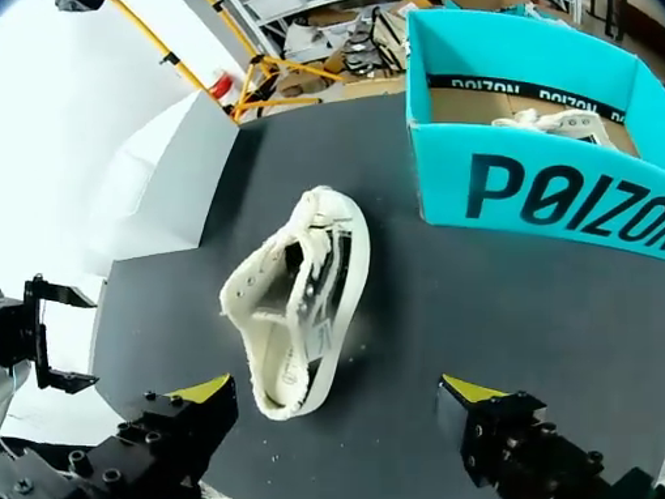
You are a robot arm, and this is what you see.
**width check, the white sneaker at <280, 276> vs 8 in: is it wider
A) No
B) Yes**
A

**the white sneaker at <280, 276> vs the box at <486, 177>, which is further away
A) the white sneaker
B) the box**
A

